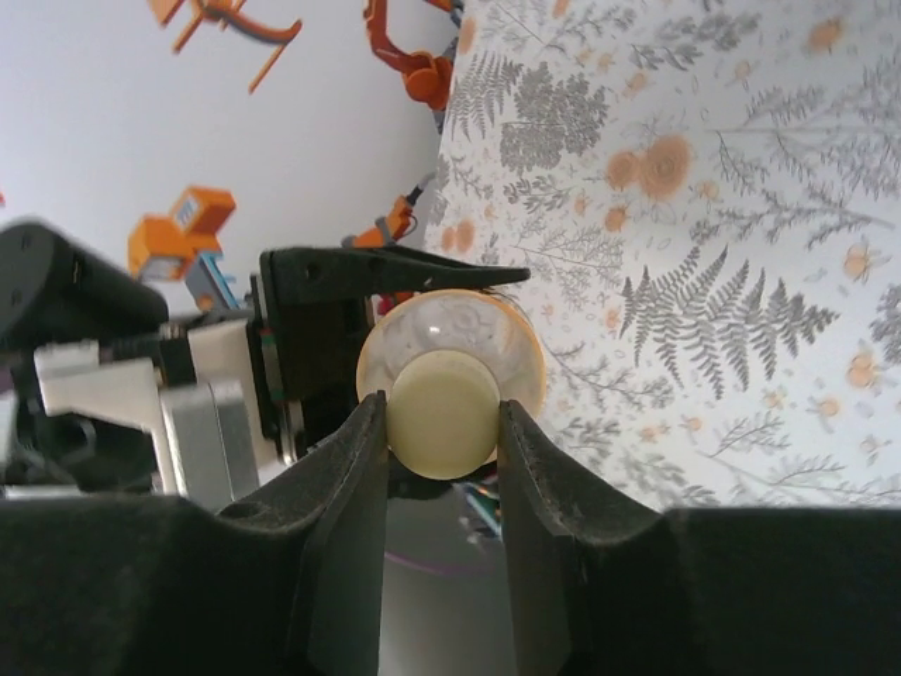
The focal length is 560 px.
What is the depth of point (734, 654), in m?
0.030
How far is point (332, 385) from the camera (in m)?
0.250
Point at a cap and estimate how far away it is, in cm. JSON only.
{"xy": [439, 390], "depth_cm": 13.4}
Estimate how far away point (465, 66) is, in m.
0.658
